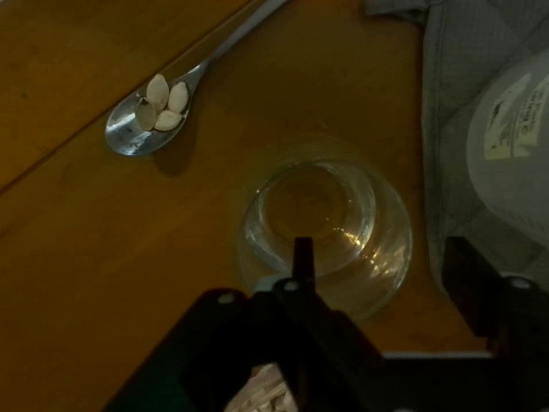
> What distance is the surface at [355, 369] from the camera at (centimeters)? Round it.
8 cm.
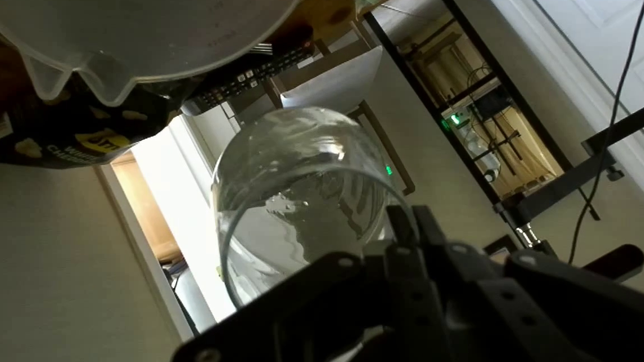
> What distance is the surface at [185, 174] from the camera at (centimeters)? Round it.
143 cm.
